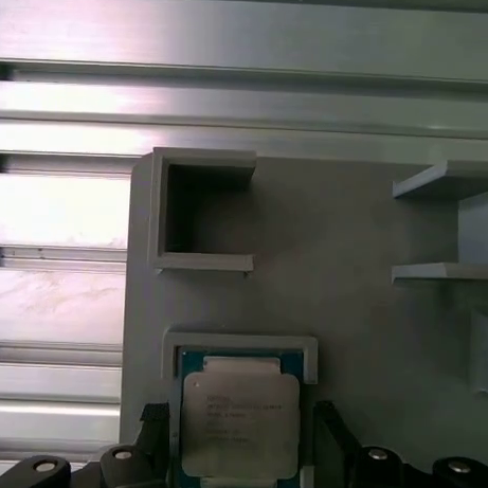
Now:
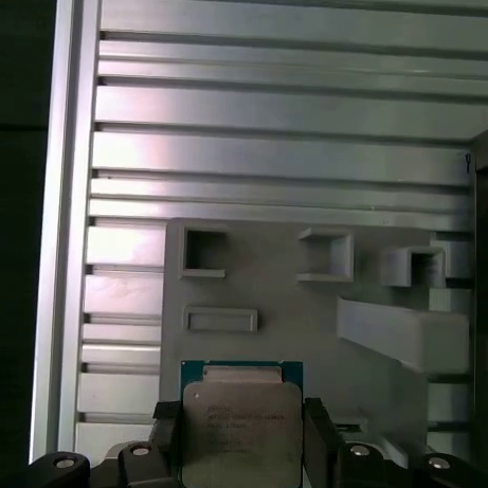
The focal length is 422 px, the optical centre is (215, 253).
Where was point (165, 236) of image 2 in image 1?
[131, 189]
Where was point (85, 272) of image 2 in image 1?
out of view
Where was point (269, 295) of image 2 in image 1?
[338, 309]
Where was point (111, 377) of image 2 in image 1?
hidden
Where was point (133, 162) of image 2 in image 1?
[73, 48]
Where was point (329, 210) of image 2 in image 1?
[453, 142]
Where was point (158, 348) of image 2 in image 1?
[117, 411]
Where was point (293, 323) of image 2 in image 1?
[386, 365]
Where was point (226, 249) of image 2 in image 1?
[251, 215]
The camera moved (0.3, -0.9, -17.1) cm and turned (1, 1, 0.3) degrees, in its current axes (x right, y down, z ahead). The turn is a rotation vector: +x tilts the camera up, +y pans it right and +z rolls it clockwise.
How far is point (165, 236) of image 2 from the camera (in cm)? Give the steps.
In image 1: (131, 189)
Lens distortion: small
Corrected for the turn = (131, 189) rotated by (-1, -1, -0.3) degrees = (123, 197)
Shift in x = 123 - 165 = -42 px
Pixels from centre = 123 - 215 = -92 px
Depth = (focal length × move right - pixels from centre × move ahead) / shift = (422 × 0.3 - (-92) × (-17.1)) / (-42) = (126.6 - 1573.2) / (-42) = -1446.6 / (-42) = 34.4 cm
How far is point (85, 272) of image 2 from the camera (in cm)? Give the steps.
In image 1: out of view, so can't triangulate
Estimated depth ≈ 34.8 cm
